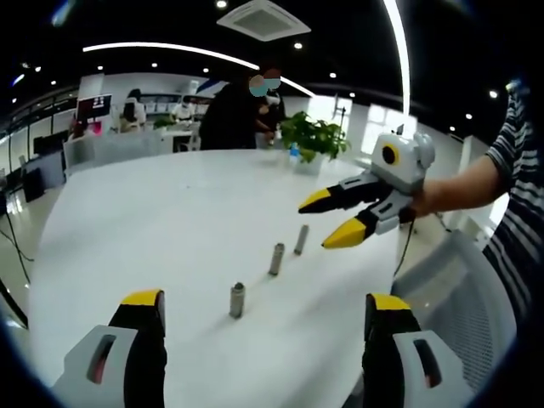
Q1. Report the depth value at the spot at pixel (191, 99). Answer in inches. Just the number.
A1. 161.1

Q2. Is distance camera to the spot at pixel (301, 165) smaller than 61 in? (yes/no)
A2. yes

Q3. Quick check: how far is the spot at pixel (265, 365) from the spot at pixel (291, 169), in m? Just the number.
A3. 0.942

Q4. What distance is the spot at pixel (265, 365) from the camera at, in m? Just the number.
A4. 0.138

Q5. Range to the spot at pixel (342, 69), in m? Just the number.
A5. 3.192

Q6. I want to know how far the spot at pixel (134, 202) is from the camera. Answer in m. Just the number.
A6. 0.385

